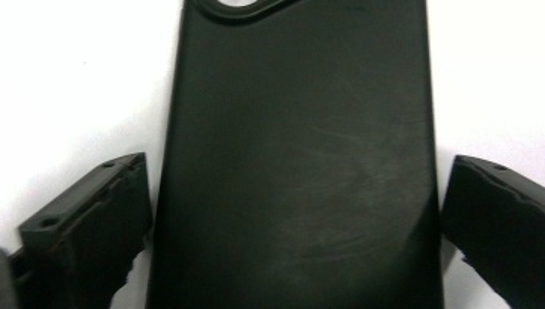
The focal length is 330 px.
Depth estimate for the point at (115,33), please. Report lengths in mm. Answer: 110 millimetres.
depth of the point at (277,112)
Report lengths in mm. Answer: 96 millimetres.
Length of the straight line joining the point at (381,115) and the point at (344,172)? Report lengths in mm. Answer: 20 millimetres.
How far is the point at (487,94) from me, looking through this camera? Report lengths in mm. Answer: 107 millimetres.
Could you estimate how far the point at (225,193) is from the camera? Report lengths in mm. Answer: 91 millimetres.
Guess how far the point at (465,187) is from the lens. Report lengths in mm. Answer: 78 millimetres.
